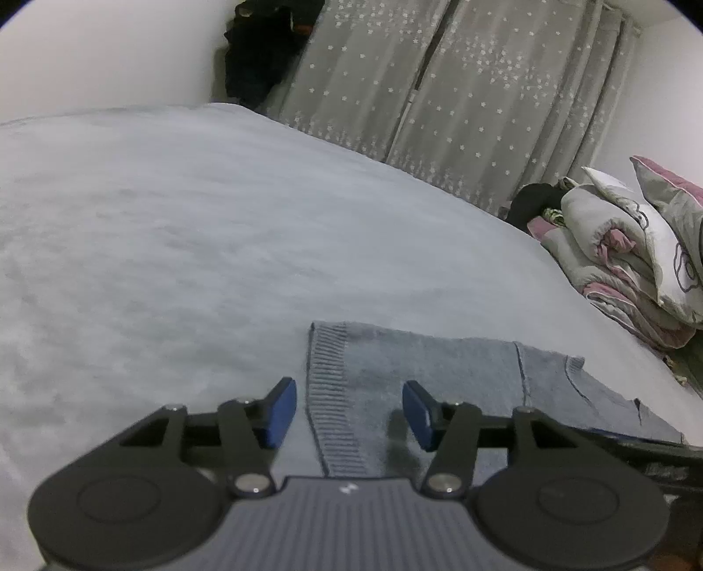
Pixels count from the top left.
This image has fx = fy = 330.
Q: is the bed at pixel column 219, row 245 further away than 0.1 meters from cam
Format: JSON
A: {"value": true}
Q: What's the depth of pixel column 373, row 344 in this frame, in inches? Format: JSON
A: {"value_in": 7.6}
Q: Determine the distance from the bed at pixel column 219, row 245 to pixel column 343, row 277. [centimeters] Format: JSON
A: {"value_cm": 10.1}
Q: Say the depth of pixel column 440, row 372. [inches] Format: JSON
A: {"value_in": 7.5}
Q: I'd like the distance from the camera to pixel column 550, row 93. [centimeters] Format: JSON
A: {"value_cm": 150.4}
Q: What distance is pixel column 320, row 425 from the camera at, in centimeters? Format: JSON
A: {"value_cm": 13.4}
